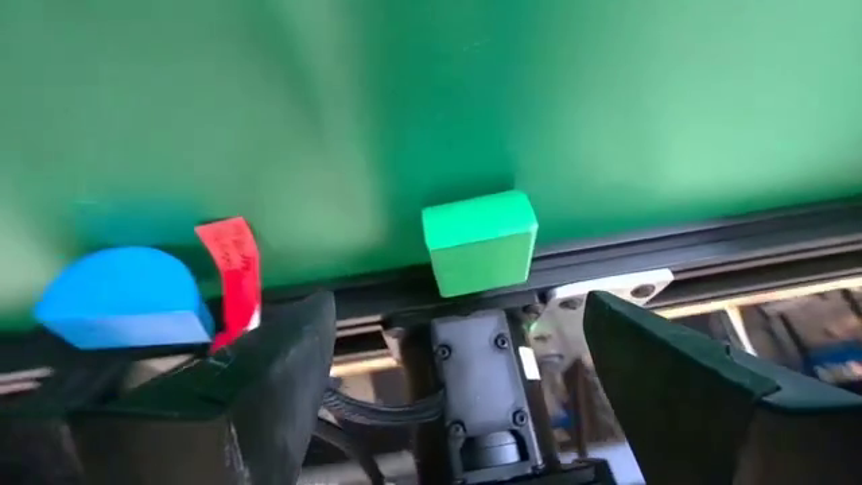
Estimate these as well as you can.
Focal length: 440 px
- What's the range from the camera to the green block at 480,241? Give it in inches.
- 5.4 in
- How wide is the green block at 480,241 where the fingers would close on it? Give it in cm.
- 3.5 cm
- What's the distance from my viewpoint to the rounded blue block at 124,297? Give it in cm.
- 13.0 cm
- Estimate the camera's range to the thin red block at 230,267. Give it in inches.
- 5.7 in
